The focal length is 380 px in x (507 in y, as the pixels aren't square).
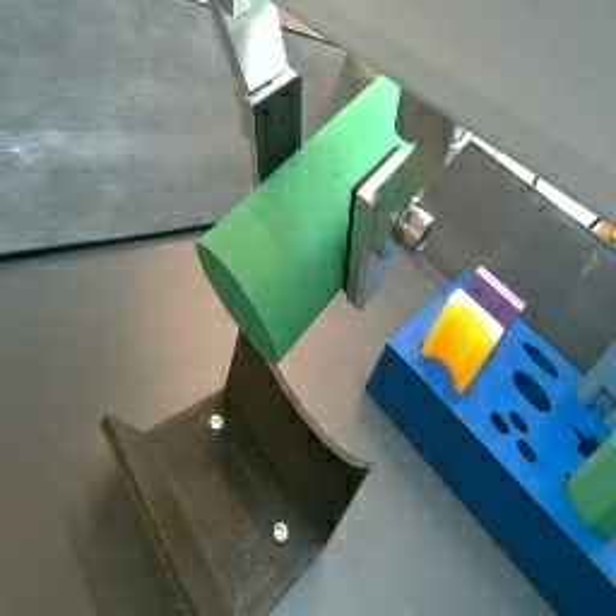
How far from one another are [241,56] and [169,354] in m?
0.231

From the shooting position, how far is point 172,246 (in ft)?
1.326

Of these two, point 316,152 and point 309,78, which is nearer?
point 316,152

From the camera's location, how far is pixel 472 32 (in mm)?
64

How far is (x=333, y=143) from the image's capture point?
0.143 m

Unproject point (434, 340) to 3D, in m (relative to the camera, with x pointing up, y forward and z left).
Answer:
(-0.023, 0.353, -0.125)

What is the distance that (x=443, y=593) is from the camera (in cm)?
27.5

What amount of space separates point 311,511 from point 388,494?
0.083m

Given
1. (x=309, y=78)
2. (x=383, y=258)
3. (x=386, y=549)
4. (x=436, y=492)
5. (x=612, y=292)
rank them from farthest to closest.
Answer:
(x=309, y=78) → (x=612, y=292) → (x=436, y=492) → (x=386, y=549) → (x=383, y=258)

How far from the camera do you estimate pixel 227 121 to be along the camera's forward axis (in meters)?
0.472

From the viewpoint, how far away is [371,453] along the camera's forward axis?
13.04 inches

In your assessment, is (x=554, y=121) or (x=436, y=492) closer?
(x=554, y=121)

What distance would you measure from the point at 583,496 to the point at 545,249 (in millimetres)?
305

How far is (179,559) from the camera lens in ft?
0.639

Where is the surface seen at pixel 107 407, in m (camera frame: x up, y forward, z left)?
(-0.054, 0.269, 0.140)

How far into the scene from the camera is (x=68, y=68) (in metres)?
0.351

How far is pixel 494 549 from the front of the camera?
0.314 m

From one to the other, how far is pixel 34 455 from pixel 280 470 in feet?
0.521

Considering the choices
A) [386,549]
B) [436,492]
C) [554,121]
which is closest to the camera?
[554,121]

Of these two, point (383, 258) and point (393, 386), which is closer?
point (383, 258)

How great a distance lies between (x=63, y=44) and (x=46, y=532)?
12.75 inches

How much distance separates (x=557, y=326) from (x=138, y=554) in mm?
545

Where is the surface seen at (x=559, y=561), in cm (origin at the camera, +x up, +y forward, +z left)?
(-14.9, 29.0, -20.2)
